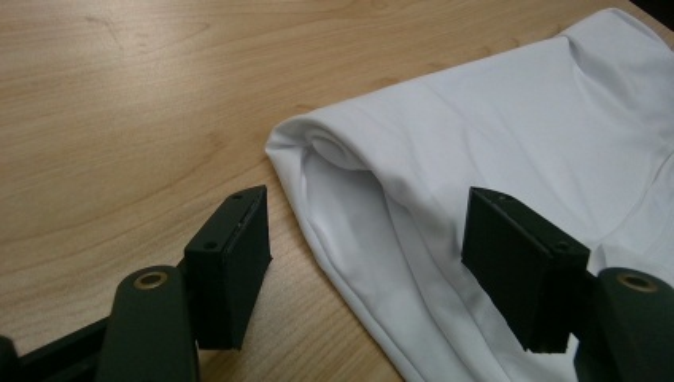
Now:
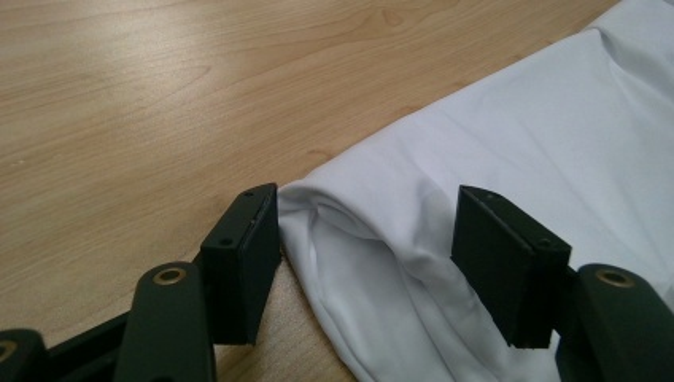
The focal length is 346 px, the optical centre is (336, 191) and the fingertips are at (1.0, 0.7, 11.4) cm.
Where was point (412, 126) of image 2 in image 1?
[400, 93]
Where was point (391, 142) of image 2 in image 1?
[381, 103]
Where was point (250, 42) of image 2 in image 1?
[247, 7]
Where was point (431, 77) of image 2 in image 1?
[409, 56]
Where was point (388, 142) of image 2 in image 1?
[378, 103]
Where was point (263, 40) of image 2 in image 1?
[259, 7]
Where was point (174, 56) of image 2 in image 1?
[176, 11]
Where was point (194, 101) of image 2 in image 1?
[193, 52]
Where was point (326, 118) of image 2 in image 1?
[314, 79]
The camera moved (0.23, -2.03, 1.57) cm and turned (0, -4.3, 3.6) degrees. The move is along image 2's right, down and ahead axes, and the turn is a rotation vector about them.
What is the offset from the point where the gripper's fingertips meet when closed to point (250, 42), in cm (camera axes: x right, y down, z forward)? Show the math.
Same point in image 1: (247, 7)
Lens distortion: small
Without the rotation = (247, 7) rotated by (0, 4.3, -3.6) degrees = (263, 15)
Shift in y = 15 - 42 = -27 px
Pixels from centre = 15 - 191 = -176 px
Depth = (focal length * move down - pixels from centre * move ahead) / shift = (346 * (-2.03) - (-176) * 1.57) / (-27) = (-702.38 - (-276.32)) / (-27) = -426.06 / (-27) = 15.8 cm
Right of the camera = (x - centre x) * depth / focal length = (250 - 336) * 15.8 / 346 = -3.9 cm
Down from the camera = (y - centre y) * depth / focal length = (42 - 191) * 15.8 / 346 = -6.8 cm
From the fingertips = (right, down, depth) - fingertips = (-3.9, -6.8, 15.8) - (1.0, 0.7, 11.4) = (-4.9, -7.5, 4.4) cm
Would the fingertips close on that exact spot? no
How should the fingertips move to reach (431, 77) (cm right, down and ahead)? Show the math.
Same point in image 1: (409, 56)
Lens distortion: small
Without the rotation = (409, 56) rotated by (0, 4.3, -3.6) degrees = (428, 48)
Shift in y = 48 - 77 = -29 px
Pixels from centre = 48 - 191 = -143 px
Depth = (focal length * move down - pixels from centre * move ahead) / shift = (346 * (-2.03) - (-143) * 1.57) / (-29) = (-702.38 - (-224.51)) / (-29) = -477.87 / (-29) = 16.5 cm
Right of the camera = (x - centre x) * depth / focal length = (431 - 336) * 16.5 / 346 = 4.5 cm
Down from the camera = (y - centre y) * depth / focal length = (77 - 191) * 16.5 / 346 = -5.4 cm
From the fingertips = (right, down, depth) - fingertips = (4.5, -5.4, 16.5) - (1.0, 0.7, 11.4) = (3.5, -6.1, 5.1) cm
Would the fingertips close on that exact spot? no
